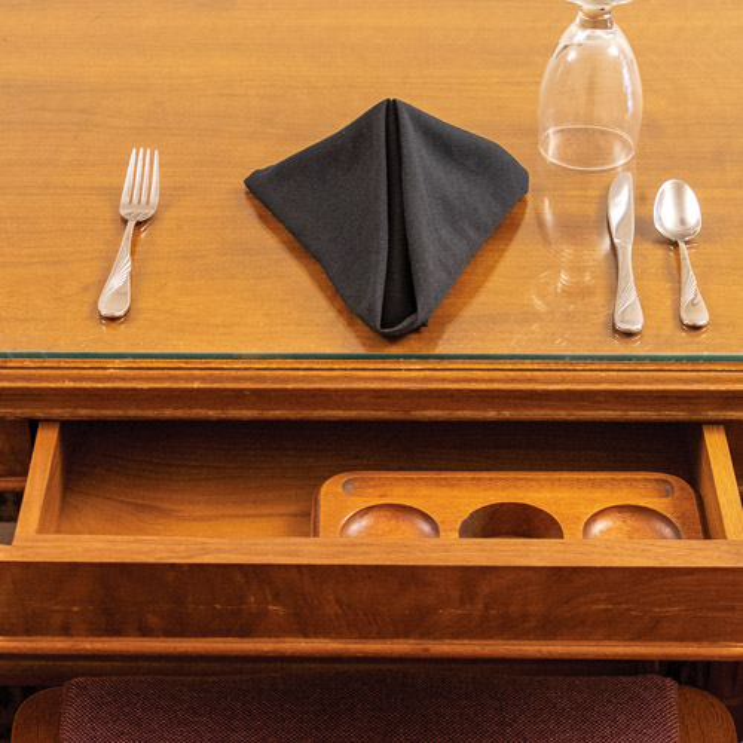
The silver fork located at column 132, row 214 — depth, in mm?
The silver fork located at column 132, row 214 sits about 1184 mm away.
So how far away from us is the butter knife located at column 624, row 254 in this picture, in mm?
Looks like 1141 mm.
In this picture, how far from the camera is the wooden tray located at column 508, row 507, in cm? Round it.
About 111 cm from the camera.
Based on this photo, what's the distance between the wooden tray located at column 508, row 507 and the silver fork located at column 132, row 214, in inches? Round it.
Straight line: 13 in.
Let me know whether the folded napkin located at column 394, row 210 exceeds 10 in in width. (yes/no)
no
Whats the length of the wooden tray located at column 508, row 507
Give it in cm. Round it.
around 25 cm
